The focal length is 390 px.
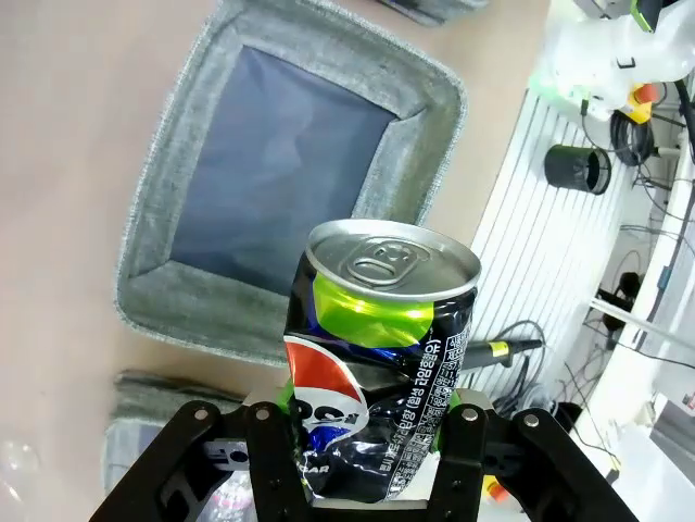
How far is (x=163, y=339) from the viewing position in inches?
11.27

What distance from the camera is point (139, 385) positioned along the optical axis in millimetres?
357

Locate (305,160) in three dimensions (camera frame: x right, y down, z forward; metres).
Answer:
(-0.043, -0.098, 0.355)

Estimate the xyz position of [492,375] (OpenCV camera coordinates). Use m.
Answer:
(0.266, 0.206, 0.693)

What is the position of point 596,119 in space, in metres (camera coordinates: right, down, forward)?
(0.479, -0.288, 0.628)

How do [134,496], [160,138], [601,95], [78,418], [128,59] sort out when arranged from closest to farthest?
1. [134,496]
2. [160,138]
3. [128,59]
4. [78,418]
5. [601,95]

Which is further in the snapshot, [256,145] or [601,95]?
[601,95]

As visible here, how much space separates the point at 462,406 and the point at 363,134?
30.8cm

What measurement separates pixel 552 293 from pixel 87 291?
765 millimetres

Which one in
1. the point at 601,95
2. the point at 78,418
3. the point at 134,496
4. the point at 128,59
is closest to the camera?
the point at 134,496

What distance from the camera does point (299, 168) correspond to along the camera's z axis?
0.35 meters

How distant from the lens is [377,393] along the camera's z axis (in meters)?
0.10

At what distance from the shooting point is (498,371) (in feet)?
2.29

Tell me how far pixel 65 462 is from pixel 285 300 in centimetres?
34.9

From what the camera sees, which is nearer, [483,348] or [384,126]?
[384,126]

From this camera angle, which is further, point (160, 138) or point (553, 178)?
point (553, 178)

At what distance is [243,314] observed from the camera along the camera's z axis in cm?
36.3

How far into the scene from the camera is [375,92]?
13.94 inches

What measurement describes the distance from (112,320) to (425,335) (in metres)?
0.35

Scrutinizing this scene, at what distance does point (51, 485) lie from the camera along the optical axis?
1.113 feet

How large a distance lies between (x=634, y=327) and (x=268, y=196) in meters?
0.82

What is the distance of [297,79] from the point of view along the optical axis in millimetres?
332

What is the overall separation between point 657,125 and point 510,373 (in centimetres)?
70.7
